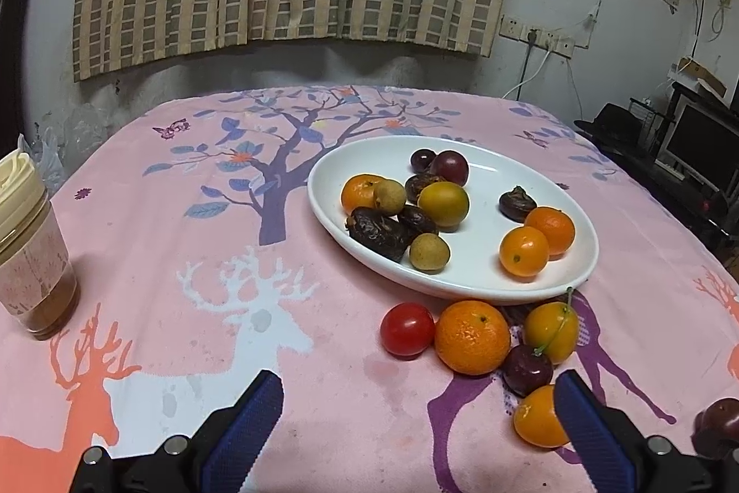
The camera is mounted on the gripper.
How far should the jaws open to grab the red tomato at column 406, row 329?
The span of the red tomato at column 406, row 329 from edge to edge is 3.2 centimeters.
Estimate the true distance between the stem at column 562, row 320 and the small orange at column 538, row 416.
The Euclidean distance from the stem at column 562, row 320 to the small orange at column 538, row 416 measures 6.1 centimeters.
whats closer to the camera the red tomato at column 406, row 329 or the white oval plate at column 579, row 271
Between the red tomato at column 406, row 329 and the white oval plate at column 579, row 271, the one closer to the camera is the red tomato.
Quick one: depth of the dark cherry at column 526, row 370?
Relative to the camera, the dark cherry at column 526, row 370 sits at a depth of 17.4 centimeters.
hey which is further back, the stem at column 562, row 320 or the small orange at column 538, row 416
Comparing the stem at column 562, row 320 with the small orange at column 538, row 416, the object at greater depth is the stem.
